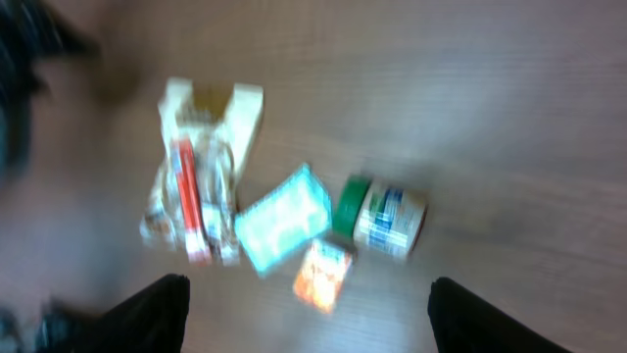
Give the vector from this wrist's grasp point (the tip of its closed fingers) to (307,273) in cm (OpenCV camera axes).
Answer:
(-0.4, 8.4, 29.2)

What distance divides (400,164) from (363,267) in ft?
0.43

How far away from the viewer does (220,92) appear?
1.457 feet

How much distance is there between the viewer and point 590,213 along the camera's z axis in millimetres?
312

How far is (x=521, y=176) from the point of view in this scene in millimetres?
330

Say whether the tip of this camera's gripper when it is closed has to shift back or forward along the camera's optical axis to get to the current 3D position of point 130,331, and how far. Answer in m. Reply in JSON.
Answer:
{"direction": "back", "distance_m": 0.028}

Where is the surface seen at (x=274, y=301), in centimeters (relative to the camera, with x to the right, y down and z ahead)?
(-4.8, 17.0, 42.8)

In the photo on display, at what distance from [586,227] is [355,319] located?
265 millimetres

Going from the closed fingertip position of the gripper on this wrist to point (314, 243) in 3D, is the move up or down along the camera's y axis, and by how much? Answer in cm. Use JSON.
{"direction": "down", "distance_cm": 4.8}

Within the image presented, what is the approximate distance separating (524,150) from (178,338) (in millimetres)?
361

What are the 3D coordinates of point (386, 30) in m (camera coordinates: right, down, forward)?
(0.089, -0.168, 0.370)

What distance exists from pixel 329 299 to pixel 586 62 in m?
0.36

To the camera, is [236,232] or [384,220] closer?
[384,220]

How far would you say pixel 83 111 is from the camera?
20.95 inches

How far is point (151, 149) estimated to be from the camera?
487 mm

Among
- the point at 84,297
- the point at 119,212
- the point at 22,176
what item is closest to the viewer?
the point at 119,212

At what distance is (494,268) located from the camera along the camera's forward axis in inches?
13.44

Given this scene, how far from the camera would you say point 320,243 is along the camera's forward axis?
385 mm

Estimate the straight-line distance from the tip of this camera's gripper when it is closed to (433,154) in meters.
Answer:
0.30

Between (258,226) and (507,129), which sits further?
(258,226)

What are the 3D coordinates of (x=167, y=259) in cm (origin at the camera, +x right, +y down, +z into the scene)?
(-22.0, 12.9, 48.5)

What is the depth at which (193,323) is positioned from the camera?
1.550 feet

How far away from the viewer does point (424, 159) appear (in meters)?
0.36

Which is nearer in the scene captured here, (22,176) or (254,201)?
(254,201)

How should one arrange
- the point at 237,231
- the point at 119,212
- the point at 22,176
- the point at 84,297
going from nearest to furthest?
the point at 237,231, the point at 119,212, the point at 84,297, the point at 22,176

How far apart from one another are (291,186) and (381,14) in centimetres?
23.1

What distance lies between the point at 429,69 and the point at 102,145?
510 millimetres
